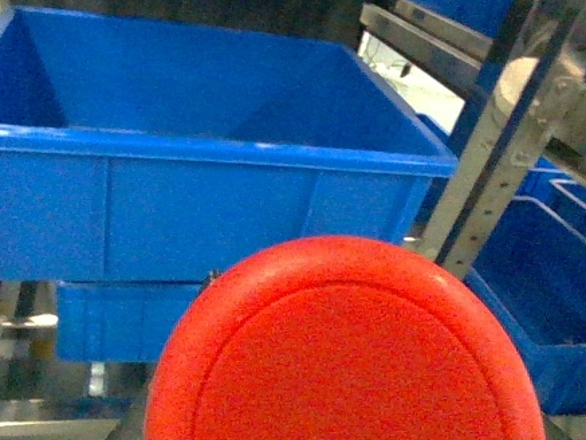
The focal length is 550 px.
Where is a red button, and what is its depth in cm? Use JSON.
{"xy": [345, 361], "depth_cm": 7.2}
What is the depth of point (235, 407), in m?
0.064
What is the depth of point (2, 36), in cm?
58.5
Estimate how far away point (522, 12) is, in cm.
59.7
